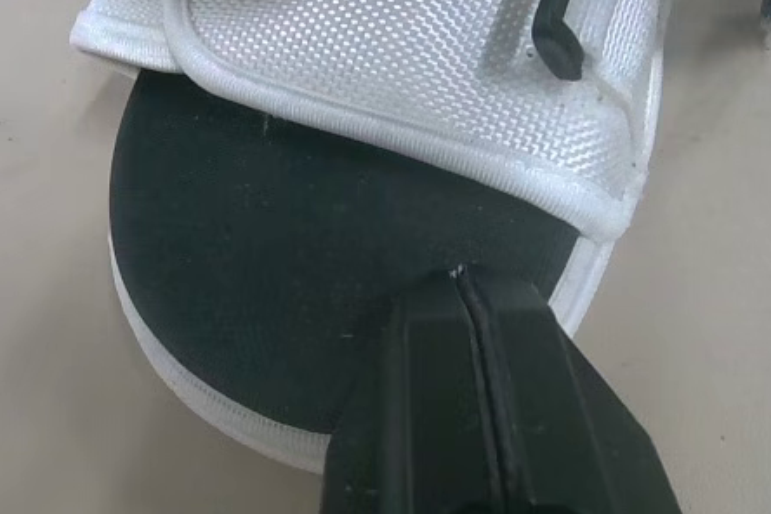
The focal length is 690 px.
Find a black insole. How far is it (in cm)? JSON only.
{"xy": [270, 233], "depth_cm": 10.3}
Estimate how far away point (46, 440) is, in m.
0.119
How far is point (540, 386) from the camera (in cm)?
6.4
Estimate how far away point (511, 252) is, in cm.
9.9
